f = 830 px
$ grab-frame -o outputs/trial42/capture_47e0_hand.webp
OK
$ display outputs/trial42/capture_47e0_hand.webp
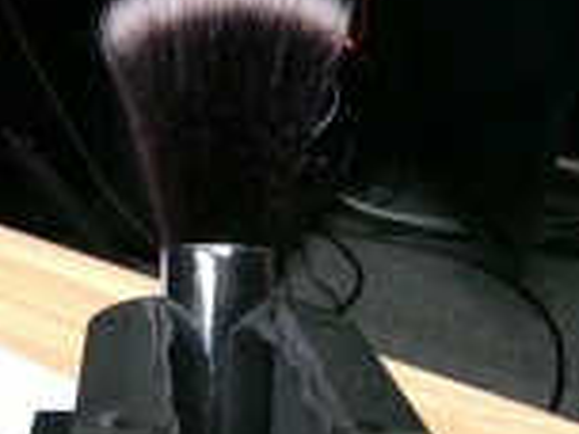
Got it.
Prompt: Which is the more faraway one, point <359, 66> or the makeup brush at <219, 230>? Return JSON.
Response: {"estimate": "point <359, 66>"}

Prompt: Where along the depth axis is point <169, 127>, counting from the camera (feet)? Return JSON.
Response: {"estimate_ft": 0.3}

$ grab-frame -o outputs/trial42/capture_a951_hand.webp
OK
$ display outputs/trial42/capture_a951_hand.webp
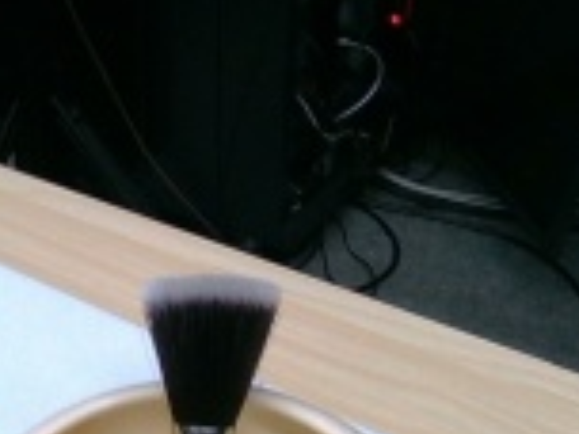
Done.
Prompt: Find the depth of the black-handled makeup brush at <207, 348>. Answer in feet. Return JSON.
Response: {"estimate_ft": 0.5}

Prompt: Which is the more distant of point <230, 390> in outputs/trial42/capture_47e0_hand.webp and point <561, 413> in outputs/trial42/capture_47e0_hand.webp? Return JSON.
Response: {"estimate": "point <561, 413> in outputs/trial42/capture_47e0_hand.webp"}

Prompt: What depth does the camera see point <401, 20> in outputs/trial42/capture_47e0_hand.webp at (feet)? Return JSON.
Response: {"estimate_ft": 5.4}

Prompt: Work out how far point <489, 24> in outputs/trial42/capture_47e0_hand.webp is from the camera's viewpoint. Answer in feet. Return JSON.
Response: {"estimate_ft": 4.6}

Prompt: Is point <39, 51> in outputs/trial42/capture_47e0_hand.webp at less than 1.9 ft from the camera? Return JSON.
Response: {"estimate": false}

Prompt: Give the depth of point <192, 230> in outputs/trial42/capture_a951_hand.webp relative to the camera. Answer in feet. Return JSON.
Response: {"estimate_ft": 4.9}

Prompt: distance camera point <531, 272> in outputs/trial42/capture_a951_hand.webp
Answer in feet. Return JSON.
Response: {"estimate_ft": 5.2}

